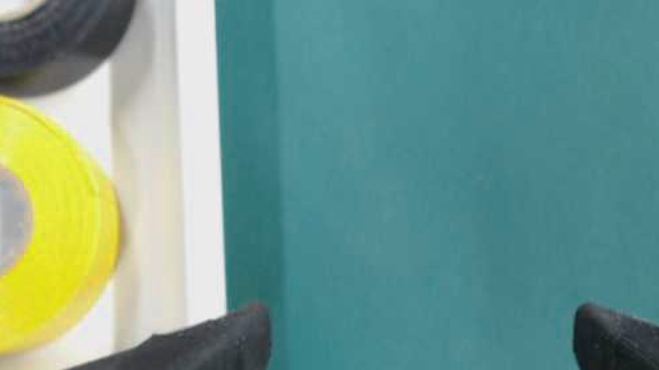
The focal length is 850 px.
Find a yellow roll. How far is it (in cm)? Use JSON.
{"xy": [59, 276], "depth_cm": 23.8}
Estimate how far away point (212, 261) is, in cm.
21.9
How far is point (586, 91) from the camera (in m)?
0.27
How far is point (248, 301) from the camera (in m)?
0.26
